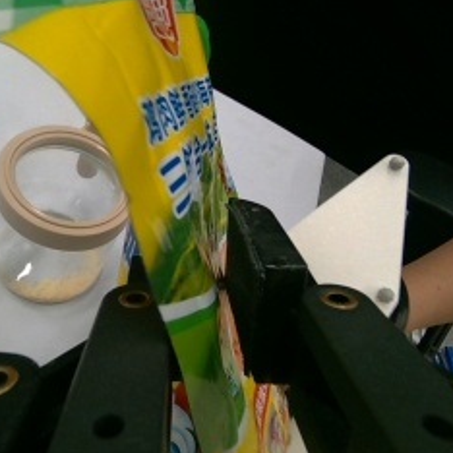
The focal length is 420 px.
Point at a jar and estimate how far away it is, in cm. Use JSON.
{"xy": [43, 258], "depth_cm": 24.7}
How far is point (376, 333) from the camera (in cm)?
6.5
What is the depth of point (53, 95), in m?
0.401
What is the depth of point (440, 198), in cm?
42.5
